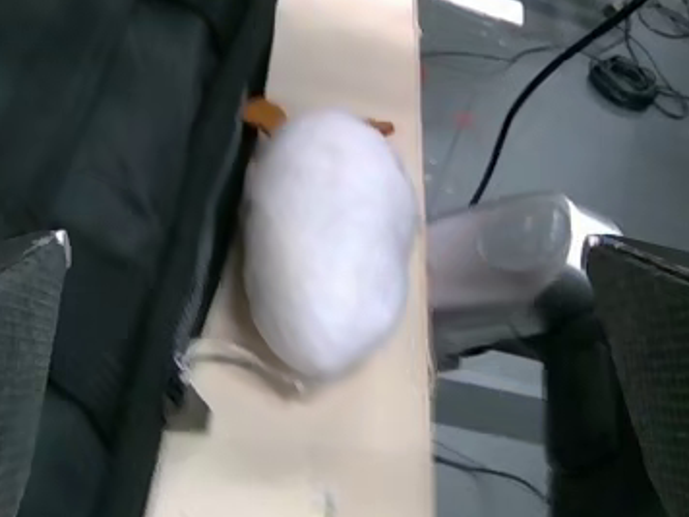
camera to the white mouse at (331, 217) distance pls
242 mm
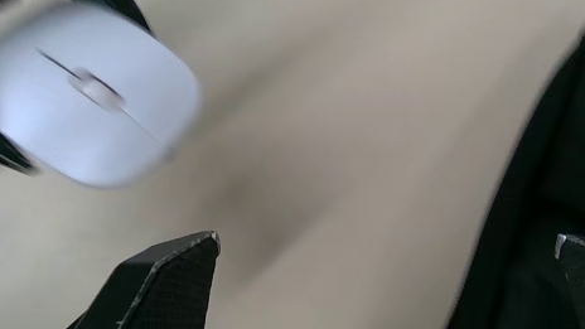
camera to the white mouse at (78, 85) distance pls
147 mm
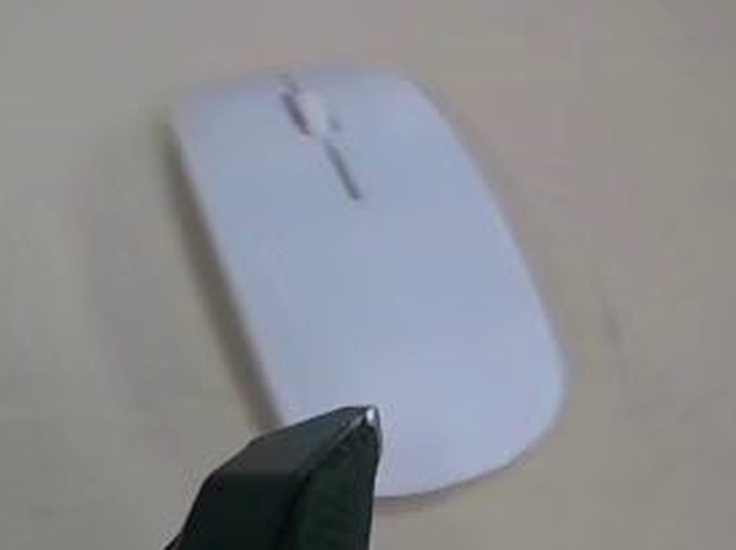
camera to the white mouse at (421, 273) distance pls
226 mm
